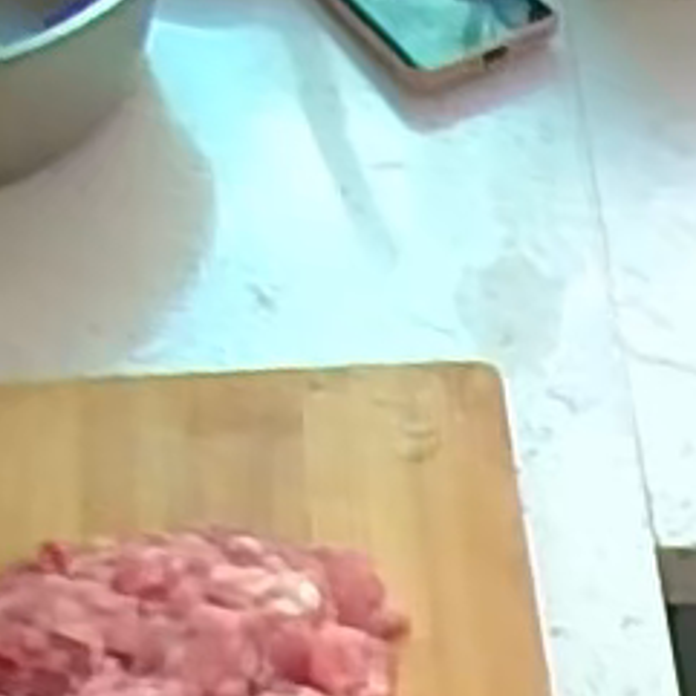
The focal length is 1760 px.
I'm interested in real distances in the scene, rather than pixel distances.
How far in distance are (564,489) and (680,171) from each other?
16.9 cm

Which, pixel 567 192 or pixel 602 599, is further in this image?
pixel 567 192

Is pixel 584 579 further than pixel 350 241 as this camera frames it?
No

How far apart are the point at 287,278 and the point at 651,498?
0.167 metres

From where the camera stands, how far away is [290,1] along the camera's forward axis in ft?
2.701

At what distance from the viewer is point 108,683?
1.760 ft

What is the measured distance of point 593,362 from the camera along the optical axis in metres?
0.682

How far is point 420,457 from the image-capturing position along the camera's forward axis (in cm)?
62.9

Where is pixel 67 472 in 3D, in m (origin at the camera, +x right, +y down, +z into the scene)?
(-0.099, 0.044, 0.618)

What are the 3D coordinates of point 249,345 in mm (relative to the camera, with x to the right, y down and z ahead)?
(-39, -1, 691)

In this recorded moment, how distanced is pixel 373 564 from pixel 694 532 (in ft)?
0.403

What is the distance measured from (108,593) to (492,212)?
0.255 m

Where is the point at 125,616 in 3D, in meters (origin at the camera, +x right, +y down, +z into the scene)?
(-0.070, 0.085, 0.550)

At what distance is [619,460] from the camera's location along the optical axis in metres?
0.654

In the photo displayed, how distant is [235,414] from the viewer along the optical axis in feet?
2.077

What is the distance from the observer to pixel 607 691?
1.956 feet

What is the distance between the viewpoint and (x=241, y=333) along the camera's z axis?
0.692m

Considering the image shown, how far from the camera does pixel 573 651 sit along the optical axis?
1.985ft

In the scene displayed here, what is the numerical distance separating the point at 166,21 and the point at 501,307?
0.267 metres

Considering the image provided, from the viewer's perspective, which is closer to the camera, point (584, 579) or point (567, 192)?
point (584, 579)

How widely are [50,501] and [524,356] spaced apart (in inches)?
7.60
